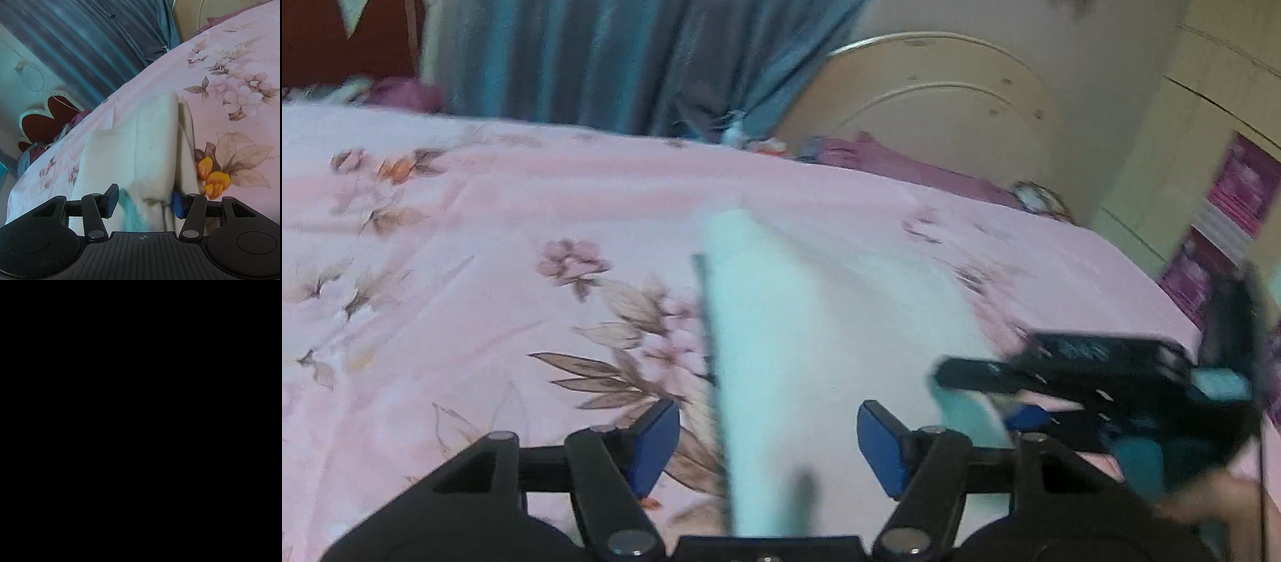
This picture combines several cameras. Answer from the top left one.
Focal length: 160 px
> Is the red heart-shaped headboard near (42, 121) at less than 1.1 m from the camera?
no
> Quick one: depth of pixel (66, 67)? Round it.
The estimated depth of pixel (66, 67) from the camera is 1.3 m.
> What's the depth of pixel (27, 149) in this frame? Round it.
The distance from the camera to pixel (27, 149) is 1.8 m.
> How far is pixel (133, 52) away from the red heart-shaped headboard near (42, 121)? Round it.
The 3D distance between pixel (133, 52) and the red heart-shaped headboard near (42, 121) comes to 1.4 m.
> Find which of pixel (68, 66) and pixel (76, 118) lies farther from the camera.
Comparing pixel (76, 118) and pixel (68, 66), the more distant object is pixel (76, 118).
